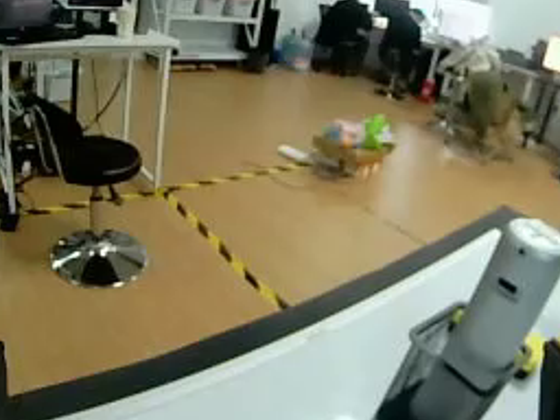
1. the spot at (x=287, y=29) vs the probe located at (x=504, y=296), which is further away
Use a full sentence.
Out of the spot at (x=287, y=29) and the probe located at (x=504, y=296), the one further from the camera is the spot at (x=287, y=29).
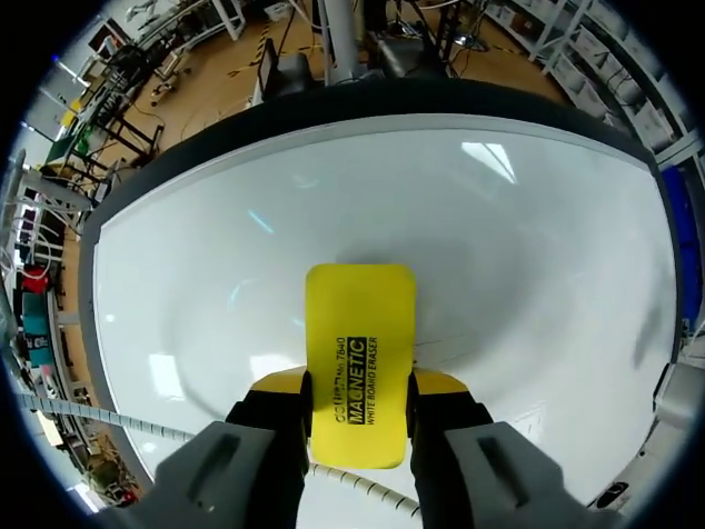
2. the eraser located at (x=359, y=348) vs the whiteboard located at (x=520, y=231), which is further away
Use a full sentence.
Out of the eraser located at (x=359, y=348) and the whiteboard located at (x=520, y=231), the one further from the camera is the whiteboard.
